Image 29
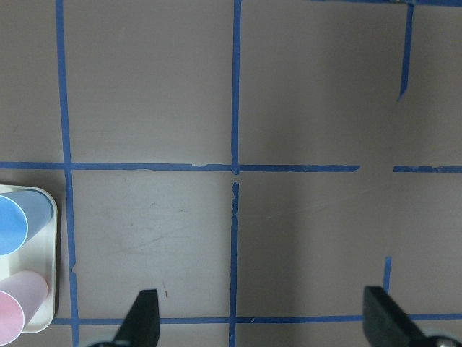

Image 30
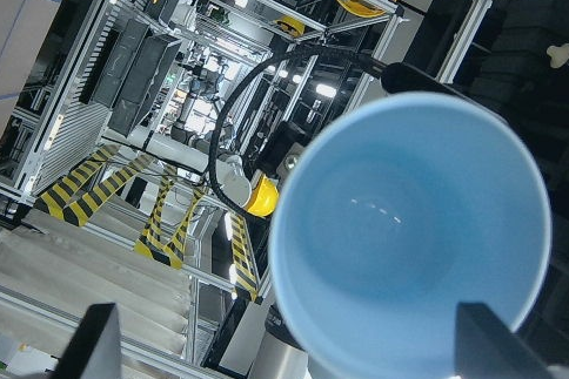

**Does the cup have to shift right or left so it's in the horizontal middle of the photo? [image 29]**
right

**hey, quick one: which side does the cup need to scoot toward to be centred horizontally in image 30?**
left

